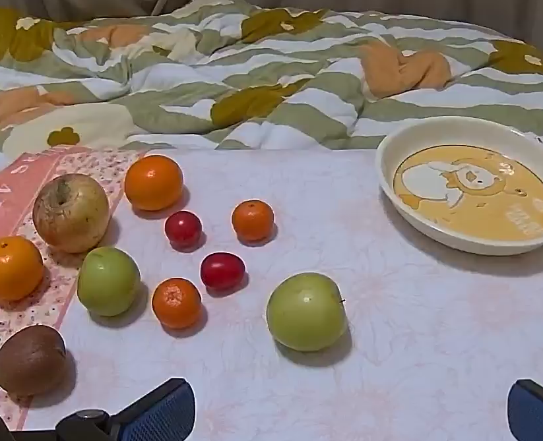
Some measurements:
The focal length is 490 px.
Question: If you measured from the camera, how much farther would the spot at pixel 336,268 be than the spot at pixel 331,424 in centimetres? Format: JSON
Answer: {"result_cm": 9.9}

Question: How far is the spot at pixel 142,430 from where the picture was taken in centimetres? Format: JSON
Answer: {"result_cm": 10.1}

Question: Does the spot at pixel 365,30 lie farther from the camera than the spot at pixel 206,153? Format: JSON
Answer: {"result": true}

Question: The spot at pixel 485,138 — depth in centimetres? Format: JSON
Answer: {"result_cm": 49.2}

